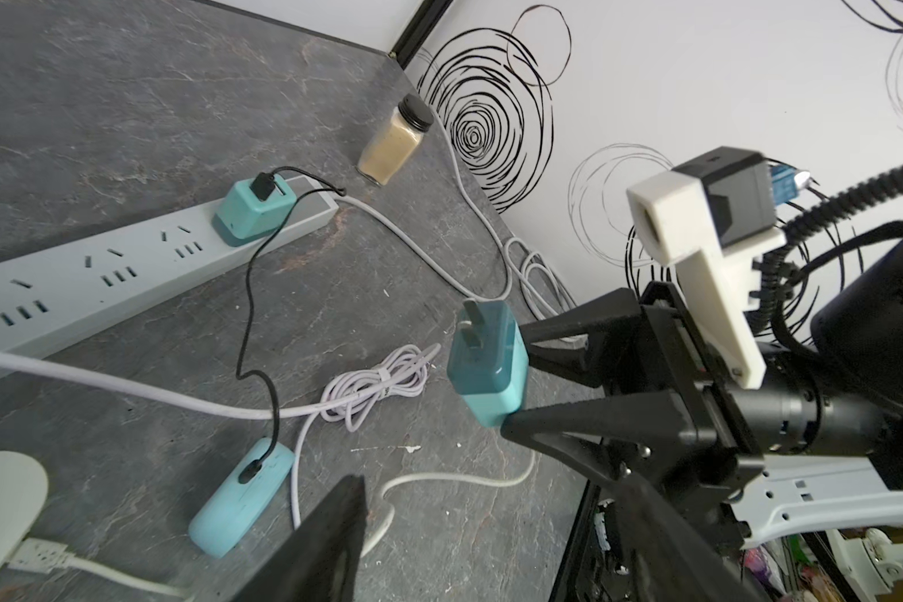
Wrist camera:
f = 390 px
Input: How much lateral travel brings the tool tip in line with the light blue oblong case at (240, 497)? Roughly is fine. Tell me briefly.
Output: About 137mm left.
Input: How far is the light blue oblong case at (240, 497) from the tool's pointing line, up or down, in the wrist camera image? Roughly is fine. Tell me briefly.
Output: Offset is 115mm down.
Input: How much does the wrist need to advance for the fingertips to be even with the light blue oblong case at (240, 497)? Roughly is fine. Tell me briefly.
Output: Around 72mm to go.
